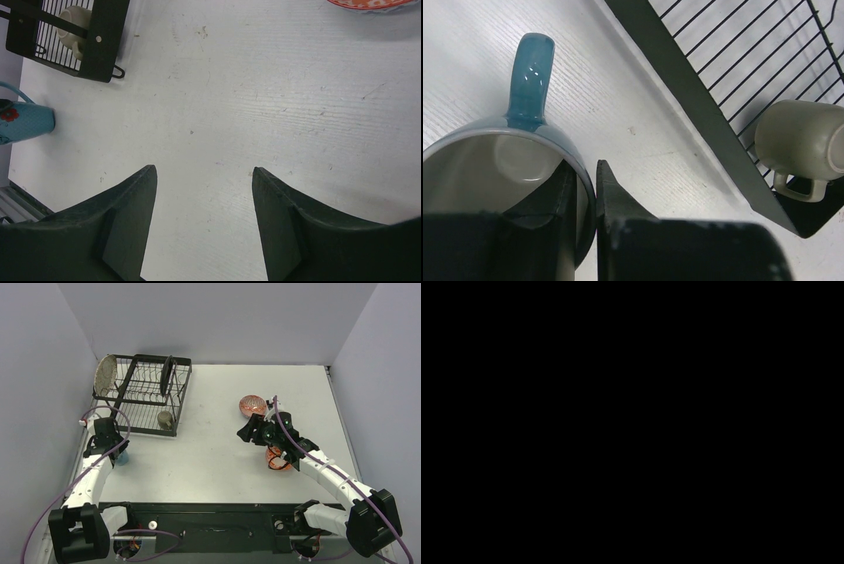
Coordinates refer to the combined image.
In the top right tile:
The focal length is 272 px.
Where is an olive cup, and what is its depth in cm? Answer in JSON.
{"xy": [811, 143], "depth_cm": 20.0}
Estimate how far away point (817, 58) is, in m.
0.27
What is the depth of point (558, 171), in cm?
11.6
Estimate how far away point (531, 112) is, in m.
0.13
